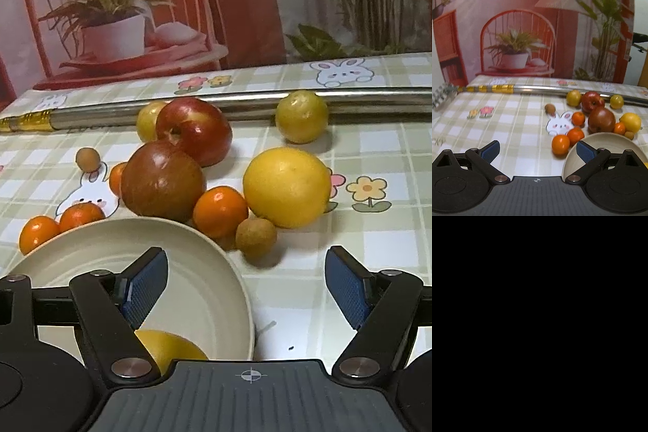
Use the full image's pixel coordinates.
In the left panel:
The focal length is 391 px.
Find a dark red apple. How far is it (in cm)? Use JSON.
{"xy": [163, 181], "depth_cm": 27.7}
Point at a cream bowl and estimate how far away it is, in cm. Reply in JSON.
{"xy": [213, 299], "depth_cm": 23.8}
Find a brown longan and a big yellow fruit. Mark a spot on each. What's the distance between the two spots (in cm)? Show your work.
Brown longan: at (255, 238), depth ~ 25.5 cm
Big yellow fruit: at (286, 187), depth ~ 25.8 cm
Difference in the image plane ~ 4.0 cm
Depth difference = 25.8 - 25.5 = 0.3 cm
Straight-line distance = sqrt(difference in the image plane**2 + depth difference**2) = sqrt(4.0**2 + 0.3**2) = 4.0 cm
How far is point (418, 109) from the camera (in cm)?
35.9
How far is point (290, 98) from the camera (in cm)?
35.1
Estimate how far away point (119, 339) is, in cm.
6.6
